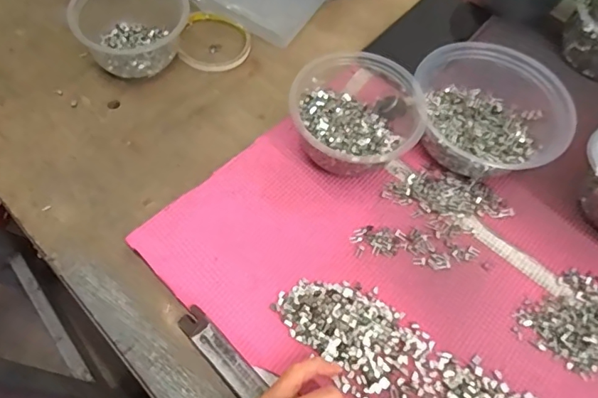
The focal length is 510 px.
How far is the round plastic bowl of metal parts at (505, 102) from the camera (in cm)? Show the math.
Endpoints: (425, 111), (576, 111)
Actual span ≈ 13.8 cm
Apparent span = 576 - 425 = 151 px
Depth = focal length × actual span / apparent span = 510 × 13.8 / 151 = 46.6 cm
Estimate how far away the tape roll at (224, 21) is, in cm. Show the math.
Endpoints: (178, 47), (251, 47)
Actual span ≈ 8.0 cm
Apparent span = 251 - 178 = 73 px
Depth = focal length × actual span / apparent span = 510 × 8.0 / 73 = 55.9 cm
